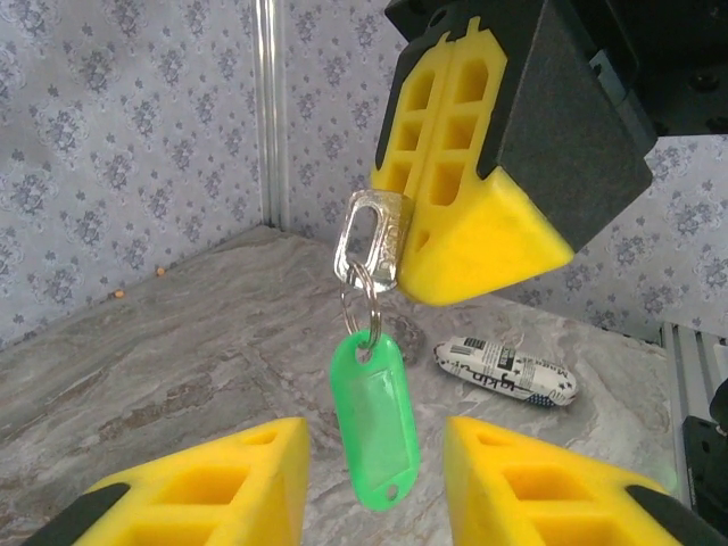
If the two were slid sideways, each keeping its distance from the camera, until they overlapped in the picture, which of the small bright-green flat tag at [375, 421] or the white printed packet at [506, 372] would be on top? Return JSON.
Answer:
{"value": "the small bright-green flat tag"}
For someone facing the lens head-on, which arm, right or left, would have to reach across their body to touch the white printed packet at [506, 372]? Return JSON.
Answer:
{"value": "right"}
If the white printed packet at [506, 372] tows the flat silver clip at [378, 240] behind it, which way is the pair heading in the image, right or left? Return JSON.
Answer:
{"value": "right"}
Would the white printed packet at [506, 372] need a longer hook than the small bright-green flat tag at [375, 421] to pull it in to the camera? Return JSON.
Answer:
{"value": "yes"}
